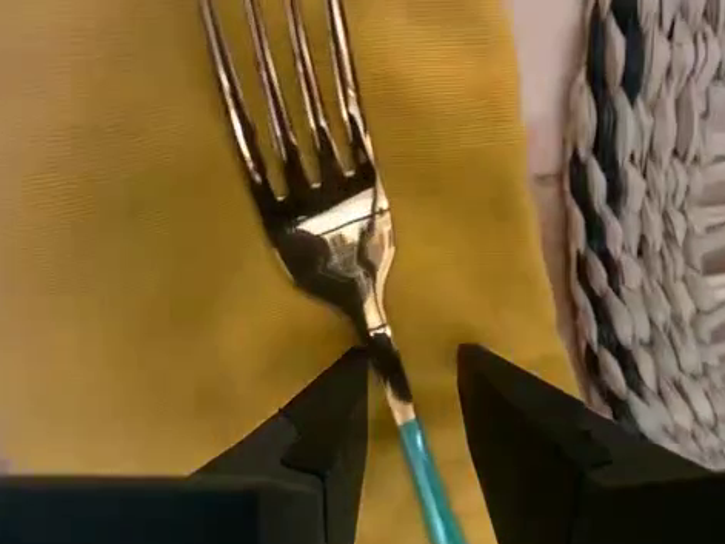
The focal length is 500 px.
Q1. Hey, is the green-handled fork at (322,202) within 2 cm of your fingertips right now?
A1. no

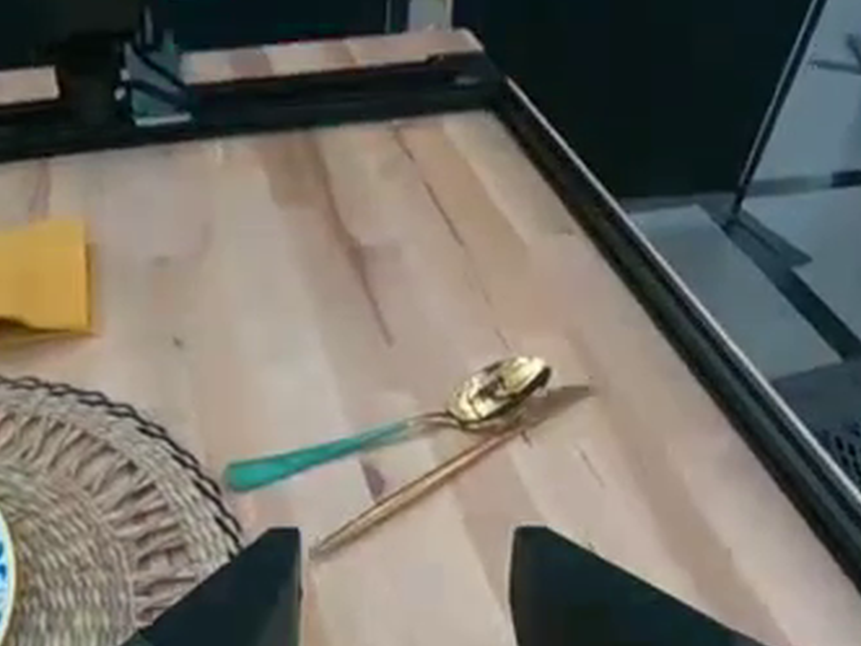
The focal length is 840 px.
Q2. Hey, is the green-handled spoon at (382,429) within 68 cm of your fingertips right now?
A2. yes

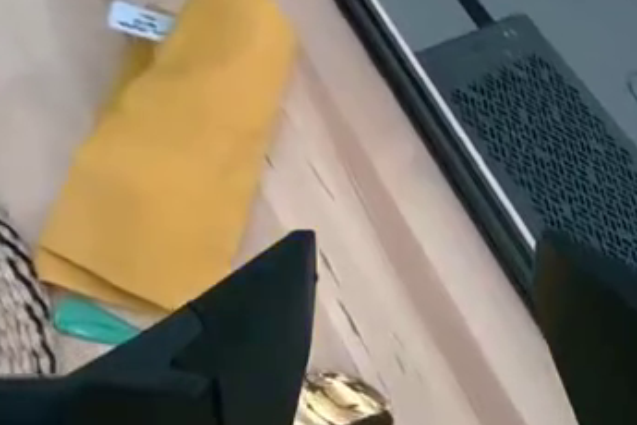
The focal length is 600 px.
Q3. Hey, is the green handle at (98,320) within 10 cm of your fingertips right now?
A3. no

